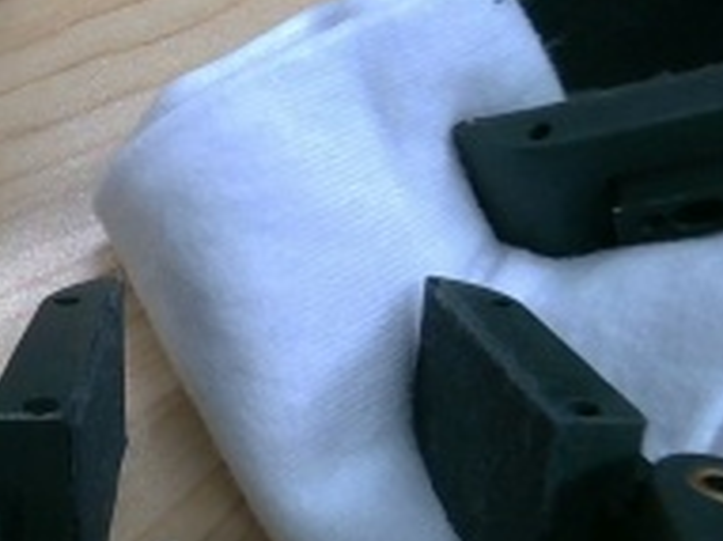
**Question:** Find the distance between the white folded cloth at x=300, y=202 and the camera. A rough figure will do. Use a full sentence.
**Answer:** Relative to the camera, the white folded cloth at x=300, y=202 sits at a depth of 15 cm.

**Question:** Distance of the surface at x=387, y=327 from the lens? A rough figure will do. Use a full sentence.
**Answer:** In this image, the depth of the surface at x=387, y=327 is roughly 14 cm.

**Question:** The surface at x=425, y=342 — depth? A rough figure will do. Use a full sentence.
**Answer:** In camera coordinates, the surface at x=425, y=342 has a depth of 12 cm.

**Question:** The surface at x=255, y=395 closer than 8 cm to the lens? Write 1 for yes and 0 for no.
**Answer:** 0

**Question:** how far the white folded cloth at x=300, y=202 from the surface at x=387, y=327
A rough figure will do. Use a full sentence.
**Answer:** The distance from the white folded cloth at x=300, y=202 to the surface at x=387, y=327 is 3 cm.

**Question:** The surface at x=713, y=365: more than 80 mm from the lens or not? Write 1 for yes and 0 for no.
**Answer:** 1

